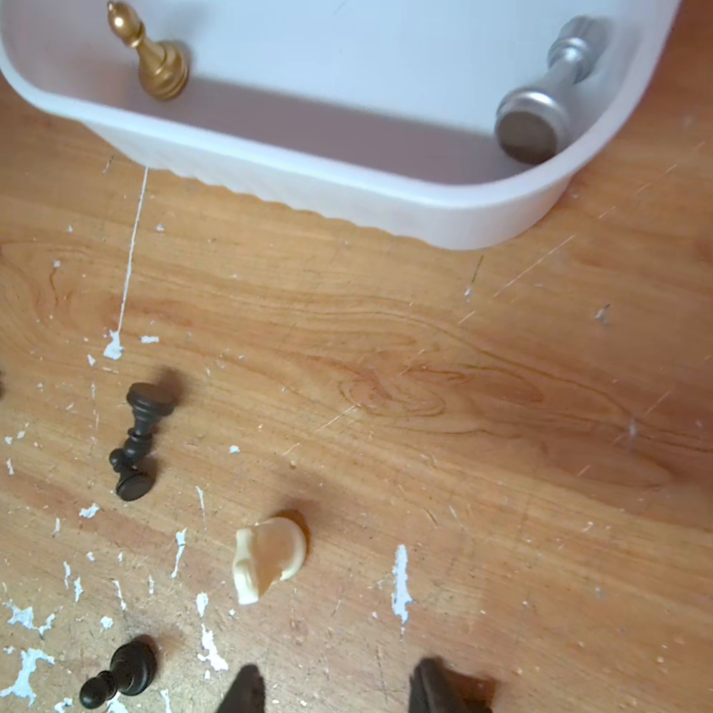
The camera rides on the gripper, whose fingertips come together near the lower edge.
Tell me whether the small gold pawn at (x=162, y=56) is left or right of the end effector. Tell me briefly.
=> Left, judging by the image.
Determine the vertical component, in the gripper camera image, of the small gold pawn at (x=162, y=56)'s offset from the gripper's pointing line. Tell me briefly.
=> A correction of 12.8 centimetres up.
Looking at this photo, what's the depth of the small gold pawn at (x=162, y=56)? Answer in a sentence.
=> Its depth is about 23.1 centimetres.
